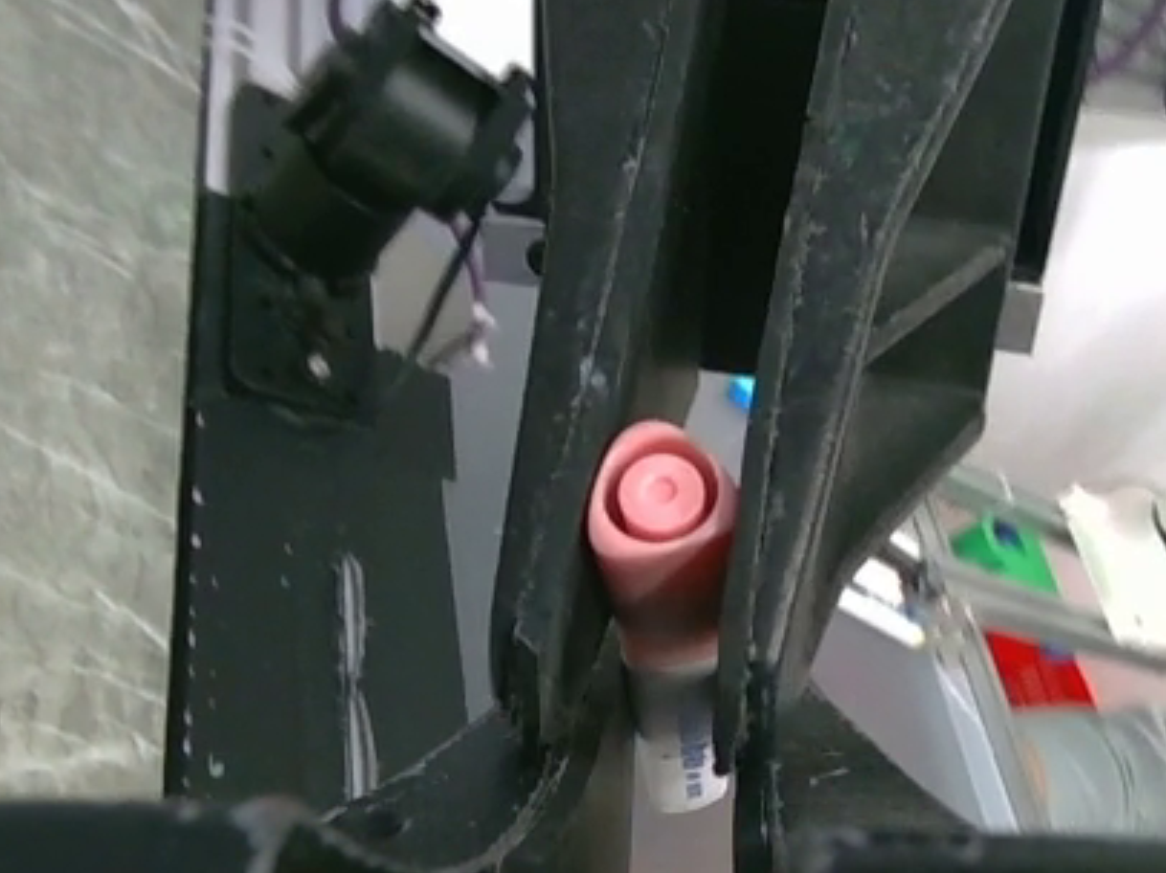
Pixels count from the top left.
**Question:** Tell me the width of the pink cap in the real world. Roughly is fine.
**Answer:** Something like 1 cm.

